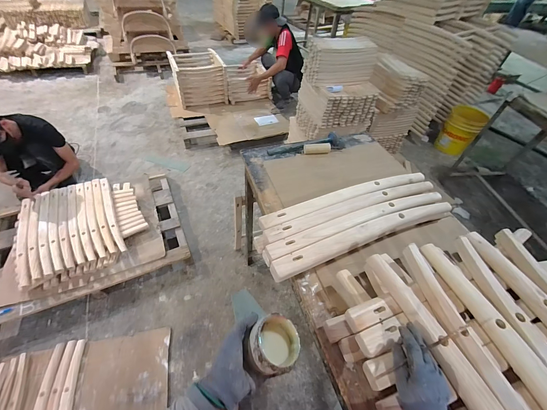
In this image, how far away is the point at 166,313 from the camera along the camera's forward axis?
1.321 m

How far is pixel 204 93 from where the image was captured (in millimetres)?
2575

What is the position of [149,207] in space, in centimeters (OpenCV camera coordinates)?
(-81.3, 1.8, 162.6)

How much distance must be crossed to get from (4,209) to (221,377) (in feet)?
6.805

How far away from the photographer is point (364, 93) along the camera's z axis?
5.341 feet

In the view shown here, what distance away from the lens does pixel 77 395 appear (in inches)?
42.07

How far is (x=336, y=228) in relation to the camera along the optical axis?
680 mm

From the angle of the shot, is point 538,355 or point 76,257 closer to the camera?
point 538,355

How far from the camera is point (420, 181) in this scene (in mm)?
863

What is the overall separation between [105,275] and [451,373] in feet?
4.927

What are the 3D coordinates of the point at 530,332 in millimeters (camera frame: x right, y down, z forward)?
(494, 245, 477)

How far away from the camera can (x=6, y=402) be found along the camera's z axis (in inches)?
40.16

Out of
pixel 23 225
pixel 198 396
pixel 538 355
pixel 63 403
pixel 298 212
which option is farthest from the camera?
pixel 23 225

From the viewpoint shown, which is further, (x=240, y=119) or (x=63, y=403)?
(x=240, y=119)

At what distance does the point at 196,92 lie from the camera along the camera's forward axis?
2.516 m

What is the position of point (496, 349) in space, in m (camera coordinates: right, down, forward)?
(0.430, 0.279, 0.478)

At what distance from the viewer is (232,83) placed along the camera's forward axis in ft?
8.360

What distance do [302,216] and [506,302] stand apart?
0.473 meters

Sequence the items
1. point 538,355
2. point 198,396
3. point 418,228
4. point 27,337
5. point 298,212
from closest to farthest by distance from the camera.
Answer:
1. point 198,396
2. point 538,355
3. point 298,212
4. point 418,228
5. point 27,337

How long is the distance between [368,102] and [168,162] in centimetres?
168.7

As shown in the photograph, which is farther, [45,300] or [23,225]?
[23,225]

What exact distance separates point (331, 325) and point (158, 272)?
1.230 metres

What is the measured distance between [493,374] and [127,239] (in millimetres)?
1601
